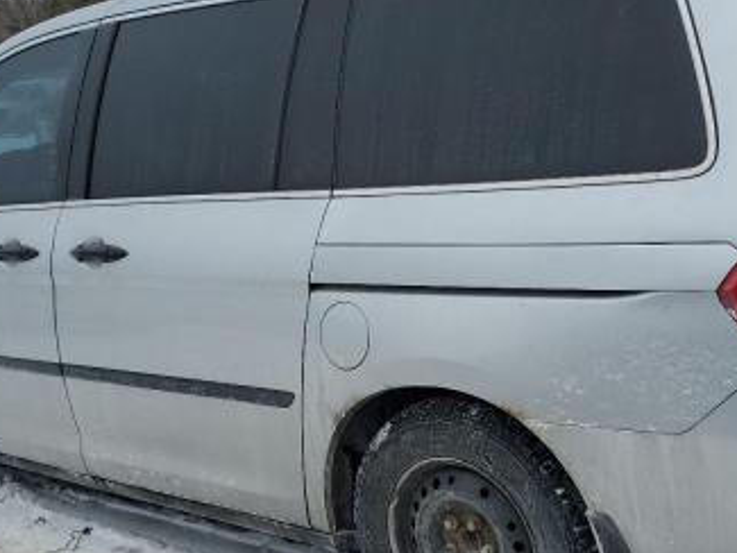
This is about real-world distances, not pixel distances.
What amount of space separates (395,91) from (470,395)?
86 cm

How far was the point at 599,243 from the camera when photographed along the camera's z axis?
2578 millimetres

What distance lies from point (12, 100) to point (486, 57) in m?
2.16

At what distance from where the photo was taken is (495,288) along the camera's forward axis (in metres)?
2.75

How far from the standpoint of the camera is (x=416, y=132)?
10.0 ft

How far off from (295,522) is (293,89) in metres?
1.27

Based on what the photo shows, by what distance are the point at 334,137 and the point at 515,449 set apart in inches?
40.1

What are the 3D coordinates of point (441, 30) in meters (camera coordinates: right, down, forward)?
(0.19, -0.64, 3.07)

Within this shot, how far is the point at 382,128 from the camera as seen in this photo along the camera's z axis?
3138 mm

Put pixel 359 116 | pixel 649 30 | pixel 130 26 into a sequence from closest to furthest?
pixel 649 30
pixel 359 116
pixel 130 26

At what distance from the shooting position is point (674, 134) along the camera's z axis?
101 inches

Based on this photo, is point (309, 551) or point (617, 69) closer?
point (617, 69)

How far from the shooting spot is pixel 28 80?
14.2 feet

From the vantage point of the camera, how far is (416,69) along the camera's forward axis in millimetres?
3104

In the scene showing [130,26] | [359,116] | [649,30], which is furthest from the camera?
[130,26]

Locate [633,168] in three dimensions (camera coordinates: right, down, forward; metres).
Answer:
(0.60, -0.24, 2.60)

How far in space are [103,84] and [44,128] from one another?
341 mm

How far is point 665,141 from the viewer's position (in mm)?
2563

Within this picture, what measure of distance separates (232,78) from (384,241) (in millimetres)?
877

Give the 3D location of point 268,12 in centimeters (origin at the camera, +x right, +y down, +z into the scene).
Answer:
(-29, -78, 352)

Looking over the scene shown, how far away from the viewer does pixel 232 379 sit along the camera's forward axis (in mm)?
3401

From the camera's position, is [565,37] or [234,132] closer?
[565,37]

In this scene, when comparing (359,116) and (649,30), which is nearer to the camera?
(649,30)
